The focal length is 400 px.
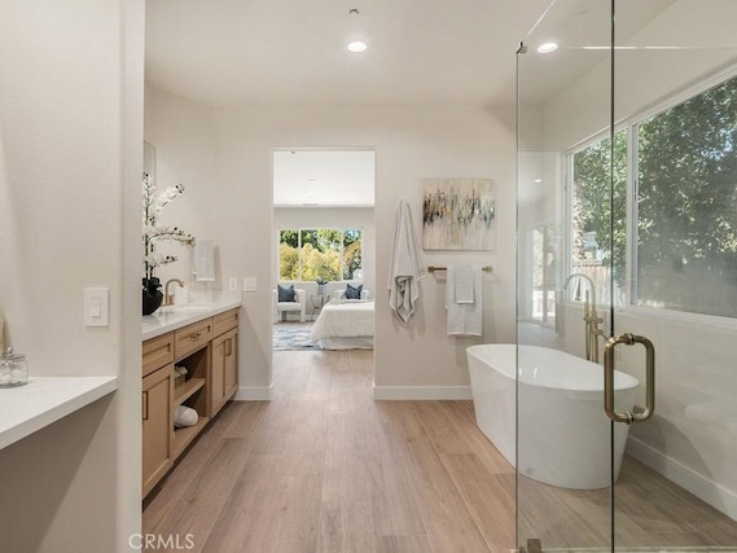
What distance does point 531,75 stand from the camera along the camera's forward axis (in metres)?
1.96

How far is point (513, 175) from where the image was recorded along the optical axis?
3806 mm

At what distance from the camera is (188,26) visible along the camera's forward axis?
8.06 feet

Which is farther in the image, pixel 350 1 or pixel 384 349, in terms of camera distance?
pixel 384 349

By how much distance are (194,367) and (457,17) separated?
291 centimetres

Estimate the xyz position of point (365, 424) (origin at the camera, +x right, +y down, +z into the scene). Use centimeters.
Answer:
(-3, 115, 309)

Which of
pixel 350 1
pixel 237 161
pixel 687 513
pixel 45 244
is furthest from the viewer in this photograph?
pixel 237 161

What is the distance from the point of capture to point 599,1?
4.94 feet

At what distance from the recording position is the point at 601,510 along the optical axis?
154 cm

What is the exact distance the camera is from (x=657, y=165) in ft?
5.89

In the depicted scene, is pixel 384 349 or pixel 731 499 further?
pixel 384 349

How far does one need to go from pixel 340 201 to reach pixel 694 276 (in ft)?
25.5

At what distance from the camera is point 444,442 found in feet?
9.16

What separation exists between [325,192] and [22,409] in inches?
292

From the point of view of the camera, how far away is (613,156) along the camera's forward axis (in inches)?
60.5

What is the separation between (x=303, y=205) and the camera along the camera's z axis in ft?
31.2

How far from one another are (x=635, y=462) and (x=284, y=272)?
9.02 m

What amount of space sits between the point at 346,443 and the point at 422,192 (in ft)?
7.50

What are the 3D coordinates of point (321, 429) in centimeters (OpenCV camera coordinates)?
(-35, 114, 295)

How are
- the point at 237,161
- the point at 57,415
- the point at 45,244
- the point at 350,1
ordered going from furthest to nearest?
the point at 237,161, the point at 350,1, the point at 45,244, the point at 57,415

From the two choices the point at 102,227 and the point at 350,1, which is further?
the point at 350,1

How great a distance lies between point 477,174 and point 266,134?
2.01m

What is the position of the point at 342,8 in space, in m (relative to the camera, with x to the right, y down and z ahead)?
(-0.16, -1.59, 2.34)
